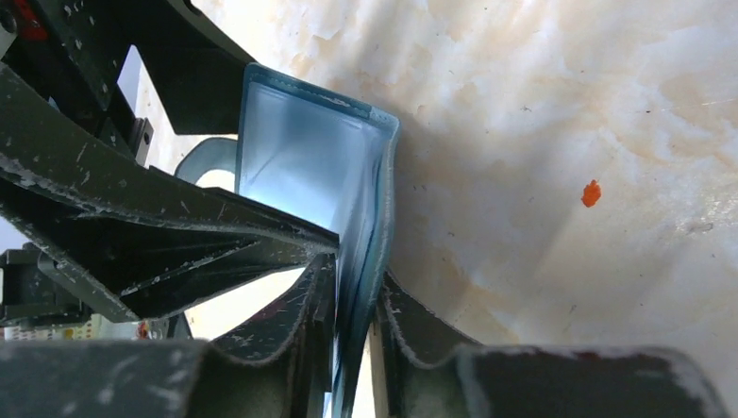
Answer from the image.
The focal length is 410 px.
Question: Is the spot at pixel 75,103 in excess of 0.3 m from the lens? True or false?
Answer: false

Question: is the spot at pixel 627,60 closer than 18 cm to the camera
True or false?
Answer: true

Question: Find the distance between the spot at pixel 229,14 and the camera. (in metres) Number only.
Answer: 0.320

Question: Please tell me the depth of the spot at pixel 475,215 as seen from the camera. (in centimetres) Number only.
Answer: 14.5

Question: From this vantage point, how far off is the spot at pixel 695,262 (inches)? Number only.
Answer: 3.9

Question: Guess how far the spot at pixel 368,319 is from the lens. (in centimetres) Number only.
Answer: 11.0

